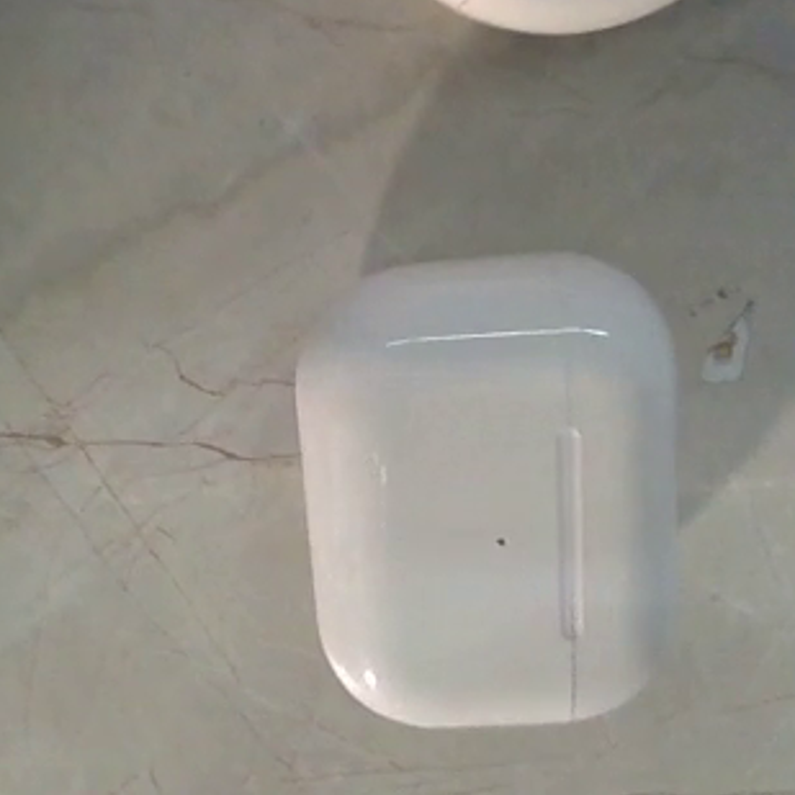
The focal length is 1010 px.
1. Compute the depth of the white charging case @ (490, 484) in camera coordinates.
Roughly 5 inches.
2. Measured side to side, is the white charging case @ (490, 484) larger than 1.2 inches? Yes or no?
Yes.
